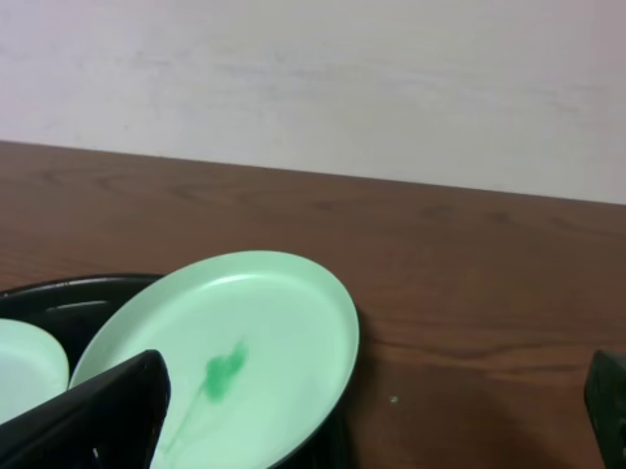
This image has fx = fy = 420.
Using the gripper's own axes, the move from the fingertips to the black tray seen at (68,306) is 24.6 centimetres to the left, 12.4 centimetres down and 21.0 centimetres forward.
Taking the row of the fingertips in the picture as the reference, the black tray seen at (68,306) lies above it.
